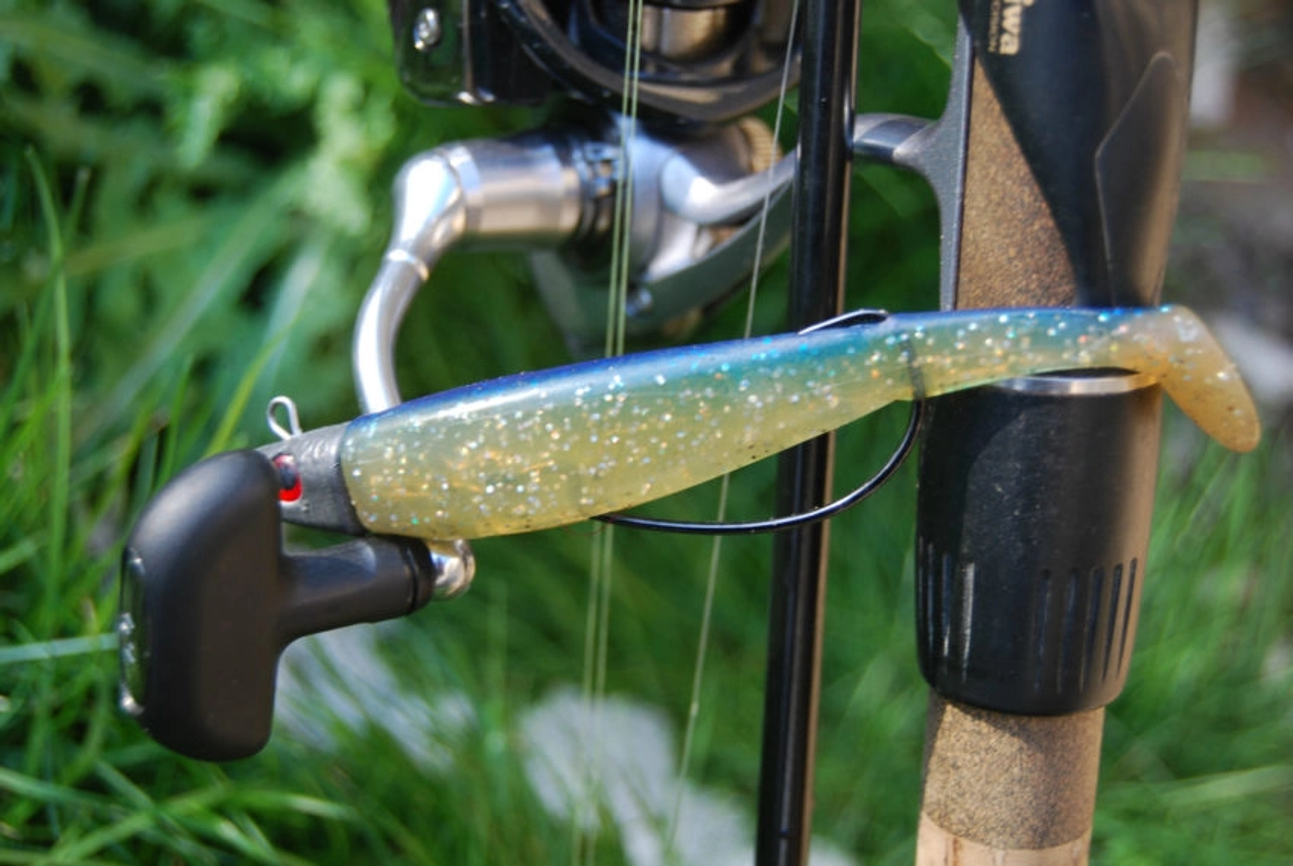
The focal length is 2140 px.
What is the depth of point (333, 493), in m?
0.290
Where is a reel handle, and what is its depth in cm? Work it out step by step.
Position in the image: (239, 603)
Edge pixels: (123, 694), (376, 536)
Apparent span = √((376 − 123)² + (694 − 536)²) = 298 px
Actual span ≈ 3.8 cm
Depth = focal length × actual span / apparent span = 2140 × 3.8 / 298 = 27.3 cm
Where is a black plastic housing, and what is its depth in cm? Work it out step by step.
Position in the image: (1035, 544)
Edge pixels: (1010, 711), (1053, 394)
Apparent span = √((1053 − 1010)² + (711 − 394)²) = 320 px
Actual span ≈ 4.3 cm
Depth = focal length × actual span / apparent span = 2140 × 4.3 / 320 = 28.8 cm
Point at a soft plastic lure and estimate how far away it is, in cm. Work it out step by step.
Position in the image: (711, 413)
Edge pixels: (285, 481), (1205, 337)
Apparent span = √((1205 − 285)² + (481 − 337)²) = 931 px
Actual span ≈ 12.3 cm
Depth = focal length × actual span / apparent span = 2140 × 12.3 / 931 = 28.3 cm
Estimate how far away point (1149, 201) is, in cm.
28.1
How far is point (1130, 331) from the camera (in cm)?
28.0
